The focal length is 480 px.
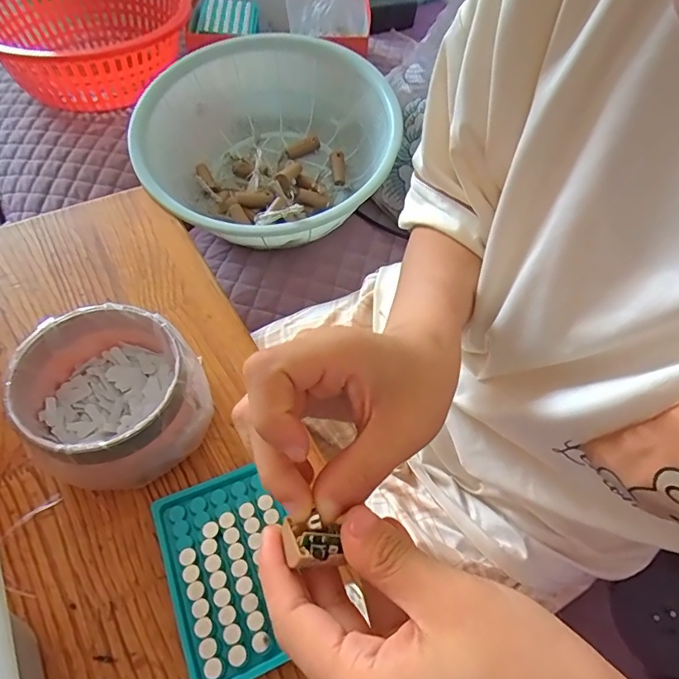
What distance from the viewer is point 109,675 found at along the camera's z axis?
30.5 cm

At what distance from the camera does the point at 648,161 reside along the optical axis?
0.686ft

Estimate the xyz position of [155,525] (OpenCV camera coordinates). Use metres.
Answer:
(-0.134, 0.136, 0.349)

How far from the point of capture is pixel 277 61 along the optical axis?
26.00 inches

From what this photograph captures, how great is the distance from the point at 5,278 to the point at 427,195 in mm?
410

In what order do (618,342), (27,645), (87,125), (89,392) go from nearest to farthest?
(618,342)
(27,645)
(89,392)
(87,125)

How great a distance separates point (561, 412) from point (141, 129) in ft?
1.851

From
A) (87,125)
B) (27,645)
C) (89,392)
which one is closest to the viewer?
(27,645)

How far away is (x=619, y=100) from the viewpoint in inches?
8.11

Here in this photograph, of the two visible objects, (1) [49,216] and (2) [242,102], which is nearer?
(1) [49,216]

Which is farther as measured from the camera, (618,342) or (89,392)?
(89,392)

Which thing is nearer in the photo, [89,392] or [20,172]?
[89,392]

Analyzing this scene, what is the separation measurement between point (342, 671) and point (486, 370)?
9.21 inches

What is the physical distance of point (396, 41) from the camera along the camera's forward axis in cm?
91.8

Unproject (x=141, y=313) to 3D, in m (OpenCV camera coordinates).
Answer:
(-0.150, -0.020, 0.362)

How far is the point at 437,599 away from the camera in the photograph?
0.502ft

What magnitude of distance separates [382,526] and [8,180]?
77.9cm

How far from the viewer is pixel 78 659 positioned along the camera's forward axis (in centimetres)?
30.8

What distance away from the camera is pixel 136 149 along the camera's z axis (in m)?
0.563

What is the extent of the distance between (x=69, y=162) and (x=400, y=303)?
0.630 m

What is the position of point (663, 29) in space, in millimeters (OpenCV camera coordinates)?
(128, -122, 188)

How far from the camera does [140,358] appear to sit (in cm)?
39.1

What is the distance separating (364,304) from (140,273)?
23.2 centimetres
